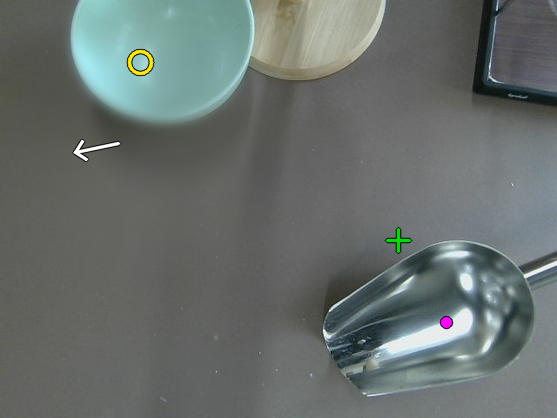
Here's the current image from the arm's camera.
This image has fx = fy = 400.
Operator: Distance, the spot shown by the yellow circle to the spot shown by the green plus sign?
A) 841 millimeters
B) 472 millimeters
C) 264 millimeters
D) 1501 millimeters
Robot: C
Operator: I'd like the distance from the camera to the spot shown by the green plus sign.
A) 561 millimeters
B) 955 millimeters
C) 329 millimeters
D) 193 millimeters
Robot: C
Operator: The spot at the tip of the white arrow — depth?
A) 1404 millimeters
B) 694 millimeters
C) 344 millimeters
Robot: C
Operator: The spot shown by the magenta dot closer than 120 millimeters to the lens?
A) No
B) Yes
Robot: A
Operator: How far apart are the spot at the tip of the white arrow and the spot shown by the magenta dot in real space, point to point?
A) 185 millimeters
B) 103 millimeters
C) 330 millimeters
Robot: C
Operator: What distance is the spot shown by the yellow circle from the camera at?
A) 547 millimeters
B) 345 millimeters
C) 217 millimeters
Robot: B
